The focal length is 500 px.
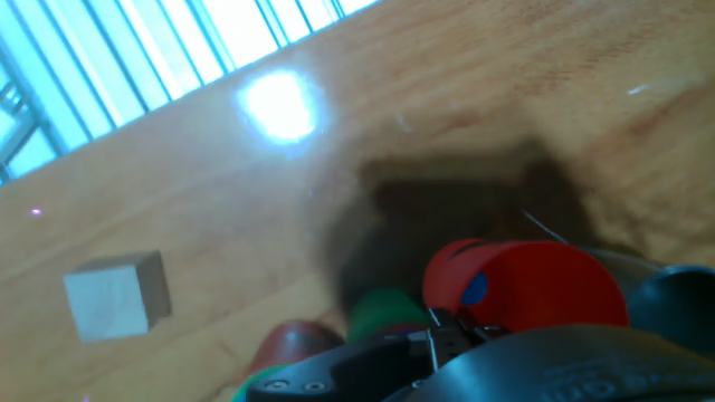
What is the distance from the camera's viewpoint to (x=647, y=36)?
39.8cm

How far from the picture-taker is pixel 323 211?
0.395 meters

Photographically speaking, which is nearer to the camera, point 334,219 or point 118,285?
point 118,285

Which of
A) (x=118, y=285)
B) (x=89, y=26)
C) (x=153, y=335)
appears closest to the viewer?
(x=118, y=285)

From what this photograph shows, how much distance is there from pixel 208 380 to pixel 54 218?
6.72 inches

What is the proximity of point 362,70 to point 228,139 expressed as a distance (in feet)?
0.372

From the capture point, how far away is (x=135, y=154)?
0.376 m

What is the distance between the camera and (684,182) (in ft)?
1.376

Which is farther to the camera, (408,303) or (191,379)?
(191,379)

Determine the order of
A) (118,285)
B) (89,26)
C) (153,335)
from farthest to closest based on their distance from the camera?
1. (153,335)
2. (89,26)
3. (118,285)

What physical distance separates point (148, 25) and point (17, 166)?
0.142 m

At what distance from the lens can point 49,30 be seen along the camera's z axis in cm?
36.1

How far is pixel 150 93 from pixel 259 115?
0.080m

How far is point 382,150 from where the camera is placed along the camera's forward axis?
392 millimetres

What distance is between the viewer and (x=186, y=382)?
40.5 centimetres

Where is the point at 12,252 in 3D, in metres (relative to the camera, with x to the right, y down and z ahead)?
(-0.263, 0.037, 0.378)

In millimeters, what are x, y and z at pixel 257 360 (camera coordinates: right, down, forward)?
(-77, 113, 364)

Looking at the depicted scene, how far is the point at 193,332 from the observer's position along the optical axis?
15.75 inches

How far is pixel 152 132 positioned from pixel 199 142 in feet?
0.112

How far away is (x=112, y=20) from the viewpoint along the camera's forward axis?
364 millimetres

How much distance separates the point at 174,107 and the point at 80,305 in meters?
0.151

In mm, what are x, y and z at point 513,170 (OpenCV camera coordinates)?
(119, -26, 405)

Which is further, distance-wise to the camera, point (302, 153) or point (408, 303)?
point (302, 153)
